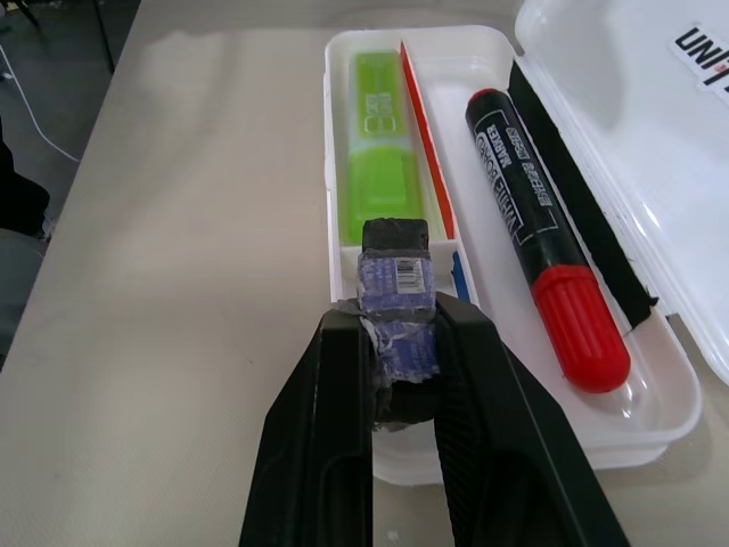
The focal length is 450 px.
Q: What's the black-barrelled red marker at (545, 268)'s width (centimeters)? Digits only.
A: 1.9
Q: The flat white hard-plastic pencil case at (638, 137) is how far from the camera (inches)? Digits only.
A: 6.7
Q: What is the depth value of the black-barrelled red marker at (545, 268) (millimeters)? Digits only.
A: 140
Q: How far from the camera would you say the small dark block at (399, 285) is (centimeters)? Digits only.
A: 8.7
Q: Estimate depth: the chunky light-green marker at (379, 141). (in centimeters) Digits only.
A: 17.5
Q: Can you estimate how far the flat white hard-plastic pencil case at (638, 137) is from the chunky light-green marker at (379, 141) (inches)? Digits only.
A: 3.9
